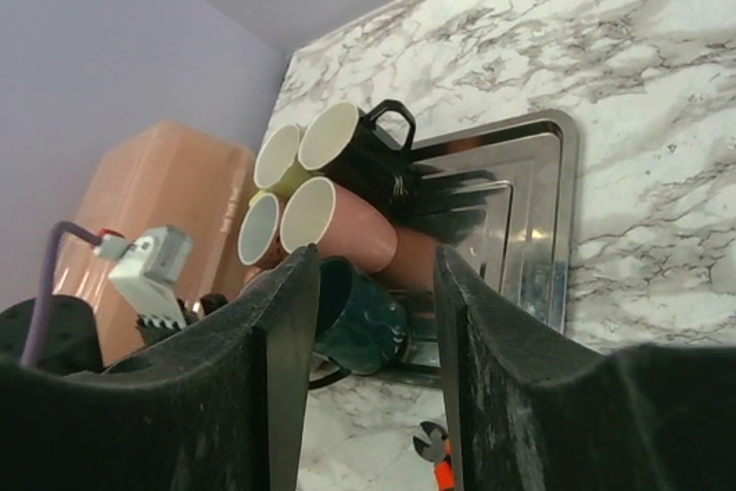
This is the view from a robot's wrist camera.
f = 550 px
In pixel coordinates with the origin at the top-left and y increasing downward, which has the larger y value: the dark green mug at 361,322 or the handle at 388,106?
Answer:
The dark green mug.
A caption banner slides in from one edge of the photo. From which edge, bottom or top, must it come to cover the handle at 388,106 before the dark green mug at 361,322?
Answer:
Top.
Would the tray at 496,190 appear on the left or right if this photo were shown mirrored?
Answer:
Left.
